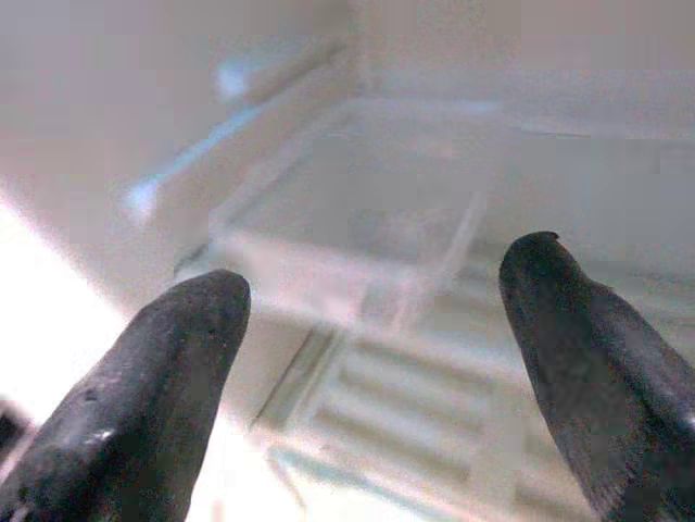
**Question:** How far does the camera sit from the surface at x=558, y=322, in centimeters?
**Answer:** 7.5

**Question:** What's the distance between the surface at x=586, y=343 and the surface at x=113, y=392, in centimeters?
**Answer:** 6.9

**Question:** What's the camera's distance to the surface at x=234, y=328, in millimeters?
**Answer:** 90

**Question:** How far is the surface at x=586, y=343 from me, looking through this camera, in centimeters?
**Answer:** 6.7

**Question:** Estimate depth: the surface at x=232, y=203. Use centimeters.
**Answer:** 27.1

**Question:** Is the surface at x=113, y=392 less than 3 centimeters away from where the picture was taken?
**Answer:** No

